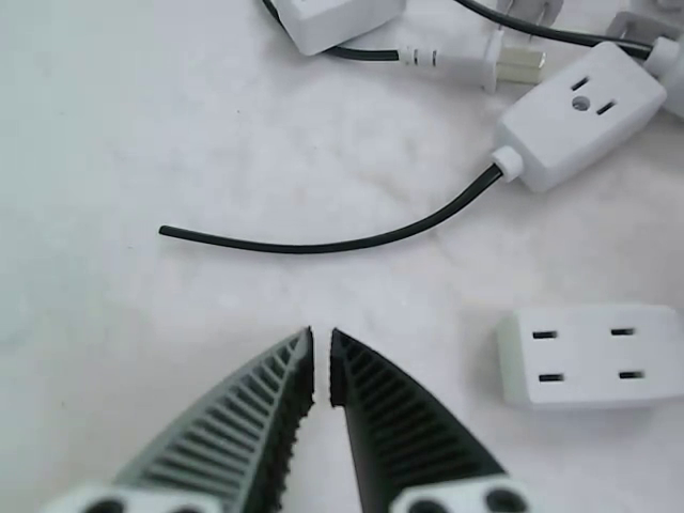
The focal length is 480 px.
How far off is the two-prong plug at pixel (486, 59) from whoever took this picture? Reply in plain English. Roughly 17.5 cm from the viewpoint.
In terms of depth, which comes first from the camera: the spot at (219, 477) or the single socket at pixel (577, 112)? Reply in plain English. The spot at (219, 477), I think.
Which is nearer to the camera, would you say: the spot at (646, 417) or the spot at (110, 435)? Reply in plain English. The spot at (646, 417) is nearer.
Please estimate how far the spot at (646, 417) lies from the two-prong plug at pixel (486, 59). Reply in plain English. 12.9 cm
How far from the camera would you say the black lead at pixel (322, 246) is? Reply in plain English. I'd say 17.1 cm.
